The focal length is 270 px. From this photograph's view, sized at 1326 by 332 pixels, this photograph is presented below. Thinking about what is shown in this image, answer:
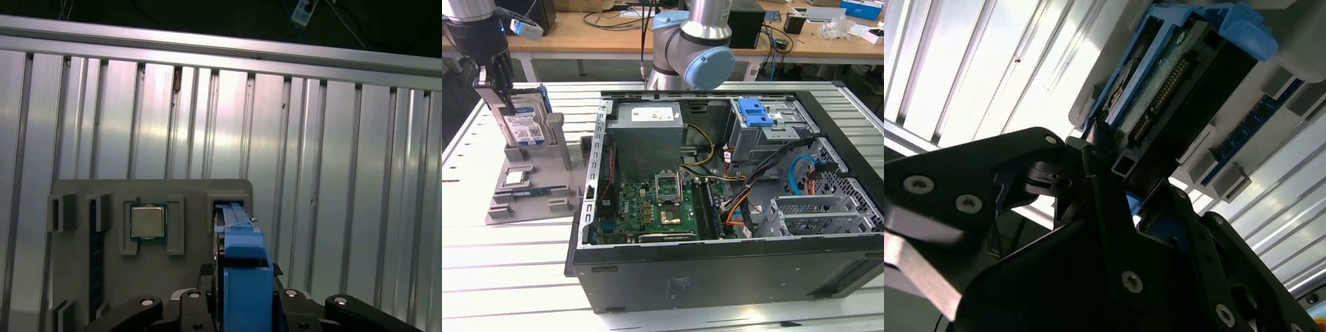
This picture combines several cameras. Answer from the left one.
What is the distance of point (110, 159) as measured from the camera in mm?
292

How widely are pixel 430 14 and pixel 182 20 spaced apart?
3.536 feet

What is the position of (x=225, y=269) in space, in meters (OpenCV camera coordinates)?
(0.002, 0.043, 0.119)

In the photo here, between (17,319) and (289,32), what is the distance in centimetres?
124.0

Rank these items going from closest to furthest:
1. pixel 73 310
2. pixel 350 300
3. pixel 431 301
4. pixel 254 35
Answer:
pixel 350 300
pixel 73 310
pixel 431 301
pixel 254 35

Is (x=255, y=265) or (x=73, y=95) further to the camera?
(x=73, y=95)

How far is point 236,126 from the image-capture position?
297 mm

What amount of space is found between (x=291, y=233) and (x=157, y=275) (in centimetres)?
14.9

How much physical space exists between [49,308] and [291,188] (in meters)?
0.289

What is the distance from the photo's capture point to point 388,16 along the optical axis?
1173 mm

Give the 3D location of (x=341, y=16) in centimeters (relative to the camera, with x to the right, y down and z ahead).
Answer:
(52.1, -65.9, 116.0)

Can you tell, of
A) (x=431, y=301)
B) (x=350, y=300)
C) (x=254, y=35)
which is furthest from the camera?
(x=254, y=35)

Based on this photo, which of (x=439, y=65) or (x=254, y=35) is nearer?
(x=439, y=65)

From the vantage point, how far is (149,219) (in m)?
0.271

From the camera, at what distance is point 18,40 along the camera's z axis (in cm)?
29.1

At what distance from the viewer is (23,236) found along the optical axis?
0.287 m

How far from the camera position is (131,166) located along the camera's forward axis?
0.292 m

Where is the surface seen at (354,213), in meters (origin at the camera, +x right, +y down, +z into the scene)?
(0.147, 0.047, 0.299)

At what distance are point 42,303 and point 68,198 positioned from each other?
12.1cm

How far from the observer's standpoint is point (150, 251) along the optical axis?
0.928 feet

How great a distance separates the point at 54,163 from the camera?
0.291 meters

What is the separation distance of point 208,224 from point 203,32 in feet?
3.498

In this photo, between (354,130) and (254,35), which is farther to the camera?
(254,35)
